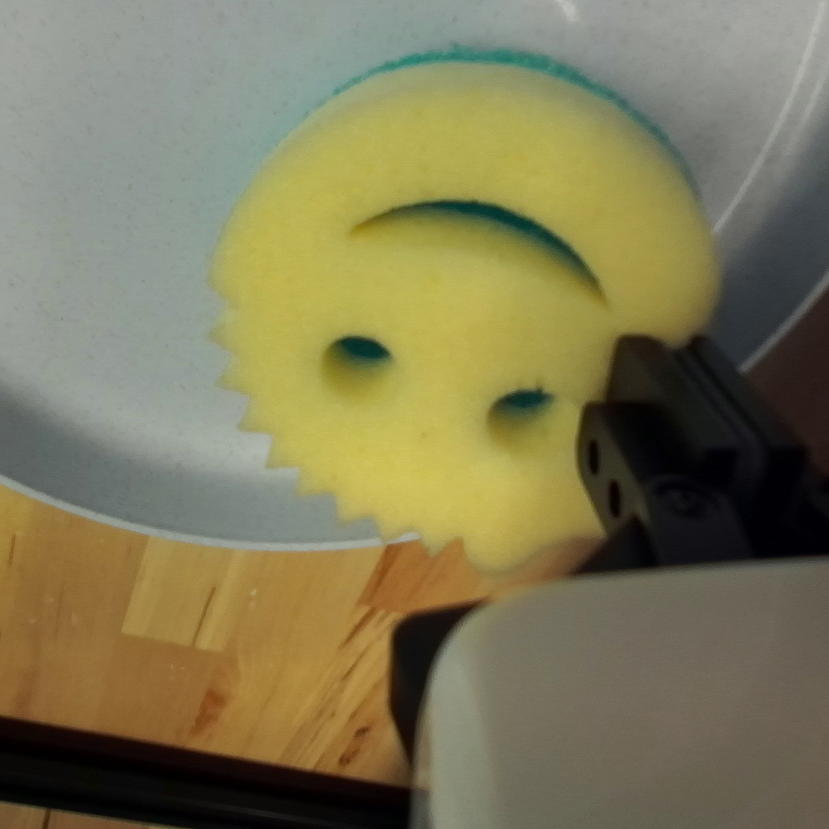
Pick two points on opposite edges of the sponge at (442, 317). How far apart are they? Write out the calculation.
Real size: about 10.0 cm
Endpoints: (344, 518), (561, 78)
Size in pixels = sqrt((561 - 344)^2 + (518 - 78)^2) = 491 px
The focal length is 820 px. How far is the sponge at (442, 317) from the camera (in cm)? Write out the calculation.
Distance = focal length * real size / size in pixels = 820 * 10.0 / 491 = 16.7 cm
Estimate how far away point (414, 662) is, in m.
0.096
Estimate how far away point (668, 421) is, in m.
0.127
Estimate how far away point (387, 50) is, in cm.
16.9
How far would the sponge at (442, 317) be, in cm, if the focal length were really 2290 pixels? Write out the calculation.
Distance = focal length * real size / size in pixels = 2290 * 10.0 / 491 = 46.6 cm
